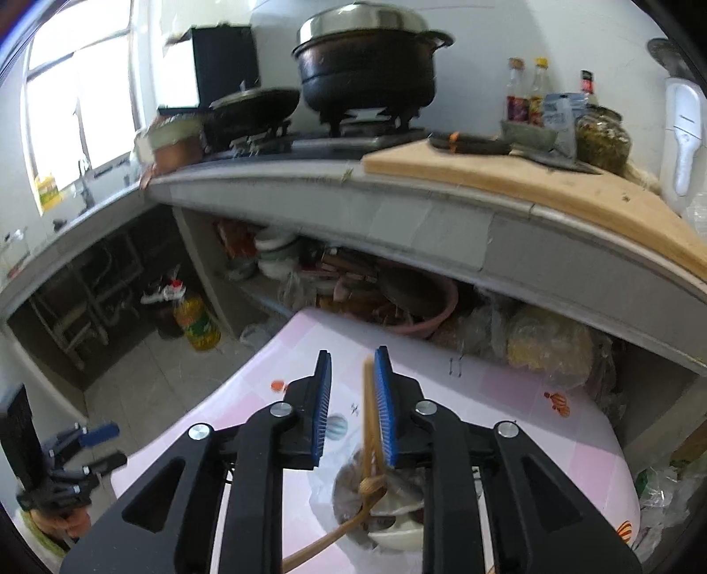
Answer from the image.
How far do you reckon the spot at pixel (192, 391) is from the spot at pixel (568, 236)? (Unit: centimetres) Answer: 123.6
How far do you reckon the spot at pixel (384, 508) is from the spot at pixel (335, 83)? (Unit: centimetres) Answer: 53.9
How far do you reckon the spot at pixel (296, 277) is from the spot at pixel (506, 201)? (Unit: centimetres) Answer: 59.2
farther from camera: the spot at pixel (384, 508) than the spot at pixel (296, 277)? Answer: No.
Which is the far one, the spot at pixel (568, 236) or the spot at pixel (335, 83)? Answer: spot at pixel (335, 83)
Is the spot at pixel (465, 314) or is the spot at pixel (506, 201) the farther one from the camera? Answer: spot at pixel (465, 314)
